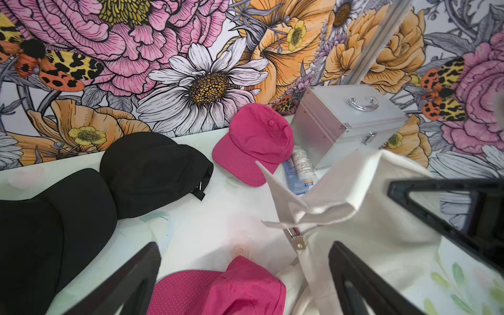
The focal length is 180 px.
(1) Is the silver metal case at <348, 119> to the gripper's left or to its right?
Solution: Right
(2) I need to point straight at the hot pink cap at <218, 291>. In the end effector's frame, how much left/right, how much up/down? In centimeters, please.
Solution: Left 4.1 cm, down 20.1 cm
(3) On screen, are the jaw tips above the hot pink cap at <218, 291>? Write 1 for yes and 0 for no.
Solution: 1
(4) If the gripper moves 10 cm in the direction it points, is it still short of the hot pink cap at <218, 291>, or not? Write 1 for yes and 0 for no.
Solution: 0
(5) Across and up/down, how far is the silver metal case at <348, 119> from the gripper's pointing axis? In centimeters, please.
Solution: Right 23.9 cm, down 3.5 cm
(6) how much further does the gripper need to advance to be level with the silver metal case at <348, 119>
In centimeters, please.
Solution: 33.8 cm
